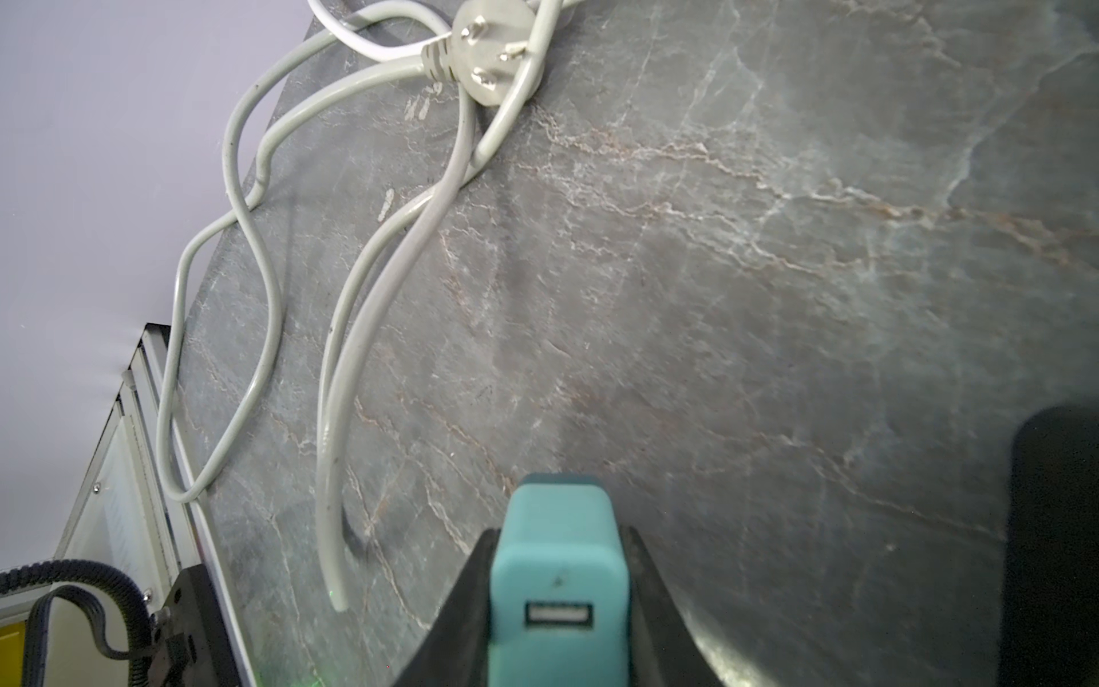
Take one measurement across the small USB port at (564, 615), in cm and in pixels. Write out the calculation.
True size ≈ 1.2 cm
Edge pixels: (526, 614), (592, 616)
Size in the image = √((592 − 526)² + (616 − 614)²) = 66 px
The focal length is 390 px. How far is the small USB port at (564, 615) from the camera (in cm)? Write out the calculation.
Depth = focal length × true size ÷ size in the image = 390 × 1.2 ÷ 66 = 7.1 cm
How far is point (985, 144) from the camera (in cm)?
9.0
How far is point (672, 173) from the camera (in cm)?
12.7
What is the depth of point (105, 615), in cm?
23.0
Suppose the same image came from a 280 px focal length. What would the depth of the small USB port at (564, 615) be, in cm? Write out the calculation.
Depth = focal length × true size ÷ size in the image = 280 × 1.2 ÷ 66 = 5.1 cm
